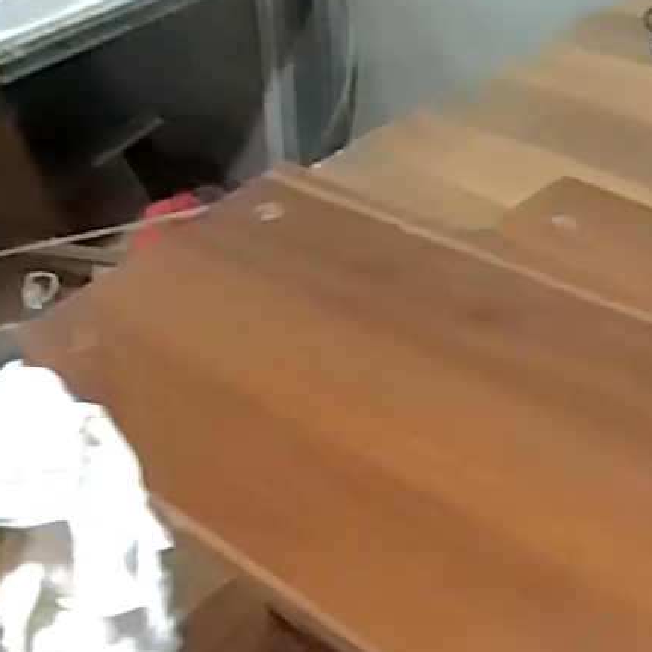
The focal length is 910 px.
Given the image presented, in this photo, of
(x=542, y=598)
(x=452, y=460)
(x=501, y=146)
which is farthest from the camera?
(x=501, y=146)

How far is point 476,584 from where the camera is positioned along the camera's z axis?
290mm

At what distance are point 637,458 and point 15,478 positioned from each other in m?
0.218

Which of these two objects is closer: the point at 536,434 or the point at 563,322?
the point at 536,434

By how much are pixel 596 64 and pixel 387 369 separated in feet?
2.789

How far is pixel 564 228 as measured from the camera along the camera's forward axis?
0.478 metres

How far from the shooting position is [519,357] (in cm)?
37.3

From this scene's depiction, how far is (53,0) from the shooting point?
133.7 centimetres

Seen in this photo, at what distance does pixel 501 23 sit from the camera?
162.6 cm

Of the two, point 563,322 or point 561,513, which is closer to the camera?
point 561,513

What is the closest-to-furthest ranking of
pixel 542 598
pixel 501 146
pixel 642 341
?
pixel 542 598, pixel 642 341, pixel 501 146

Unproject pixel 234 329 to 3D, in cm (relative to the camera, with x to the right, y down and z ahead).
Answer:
(-4.0, 0.2, 39.7)

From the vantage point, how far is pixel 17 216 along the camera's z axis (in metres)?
1.826

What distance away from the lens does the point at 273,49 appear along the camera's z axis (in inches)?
77.70

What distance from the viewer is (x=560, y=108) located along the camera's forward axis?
3.378ft

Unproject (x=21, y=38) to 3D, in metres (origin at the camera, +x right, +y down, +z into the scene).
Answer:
(-0.415, -0.388, 1.255)

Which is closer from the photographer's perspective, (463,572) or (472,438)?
(463,572)

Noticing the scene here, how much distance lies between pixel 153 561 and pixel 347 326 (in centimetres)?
13.4

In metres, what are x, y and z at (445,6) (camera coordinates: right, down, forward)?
(0.206, -0.554, 1.660)

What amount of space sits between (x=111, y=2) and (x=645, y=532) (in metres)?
1.260

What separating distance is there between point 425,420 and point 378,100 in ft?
4.975

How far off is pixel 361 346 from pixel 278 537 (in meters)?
0.107

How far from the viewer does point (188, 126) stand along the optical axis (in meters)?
2.319
